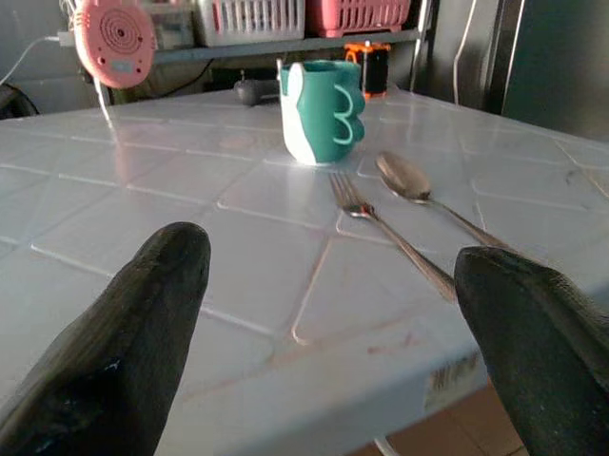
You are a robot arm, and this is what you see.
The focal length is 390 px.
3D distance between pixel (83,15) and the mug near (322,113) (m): 0.501
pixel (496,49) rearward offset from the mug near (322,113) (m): 0.453
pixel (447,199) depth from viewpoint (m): 0.322
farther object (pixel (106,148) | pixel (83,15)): pixel (83,15)
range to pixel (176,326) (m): 0.078
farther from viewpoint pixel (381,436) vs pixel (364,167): pixel (364,167)
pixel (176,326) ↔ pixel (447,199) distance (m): 0.288
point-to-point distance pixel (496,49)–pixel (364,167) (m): 0.627
